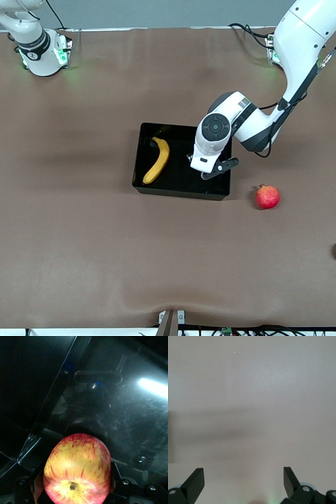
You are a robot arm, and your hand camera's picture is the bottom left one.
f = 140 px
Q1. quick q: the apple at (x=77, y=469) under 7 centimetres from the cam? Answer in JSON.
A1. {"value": false}

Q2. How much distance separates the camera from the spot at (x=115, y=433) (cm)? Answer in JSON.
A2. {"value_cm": 17.2}

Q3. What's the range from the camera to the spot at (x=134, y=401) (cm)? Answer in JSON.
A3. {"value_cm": 15.7}

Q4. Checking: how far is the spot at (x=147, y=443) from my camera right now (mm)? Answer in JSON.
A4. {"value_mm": 170}

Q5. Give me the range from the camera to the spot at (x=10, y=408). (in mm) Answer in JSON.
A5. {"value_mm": 113}

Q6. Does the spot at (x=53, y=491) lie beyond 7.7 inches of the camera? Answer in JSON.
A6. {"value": false}

